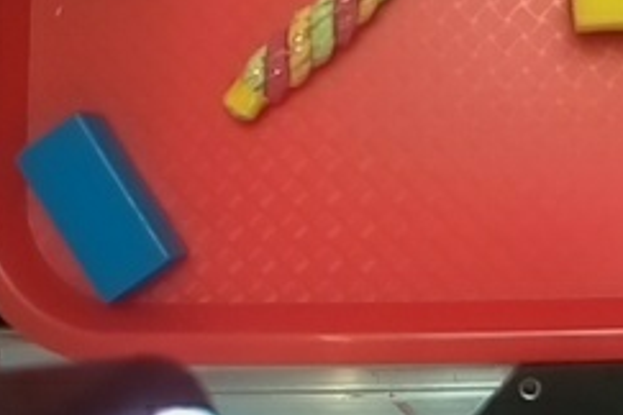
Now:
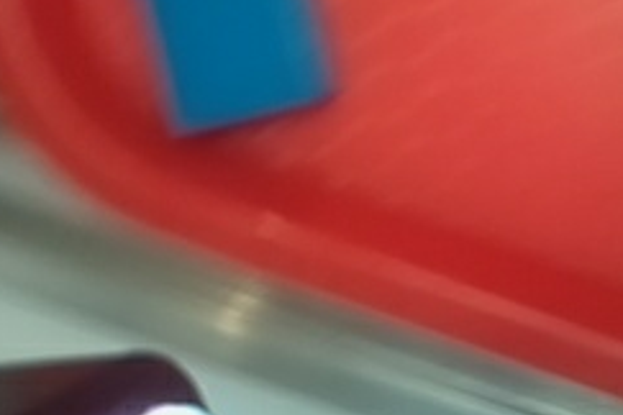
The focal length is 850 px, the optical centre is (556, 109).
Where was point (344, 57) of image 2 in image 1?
[182, 234]
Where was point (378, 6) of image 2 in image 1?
[190, 200]
